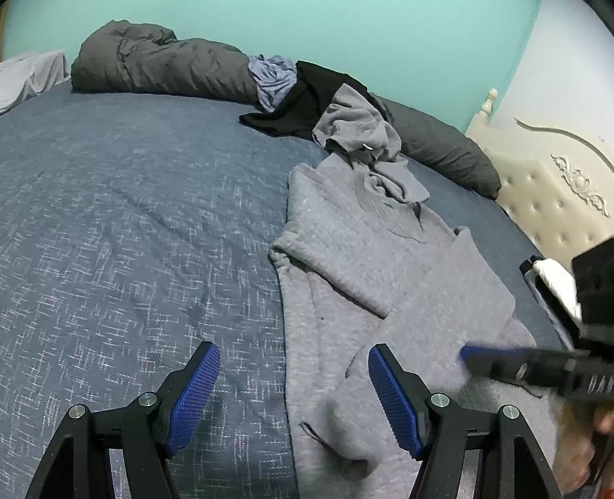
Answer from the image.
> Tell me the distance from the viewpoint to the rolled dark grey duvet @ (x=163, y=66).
54.0 centimeters
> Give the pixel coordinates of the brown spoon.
Not visible
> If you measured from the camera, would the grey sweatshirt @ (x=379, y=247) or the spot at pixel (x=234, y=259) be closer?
The spot at pixel (x=234, y=259)
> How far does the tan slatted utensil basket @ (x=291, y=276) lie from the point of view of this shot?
No tan slatted utensil basket in view
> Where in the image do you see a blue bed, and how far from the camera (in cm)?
(x=98, y=239), 19.8 centimeters
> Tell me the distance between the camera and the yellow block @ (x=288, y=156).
No yellow block in view
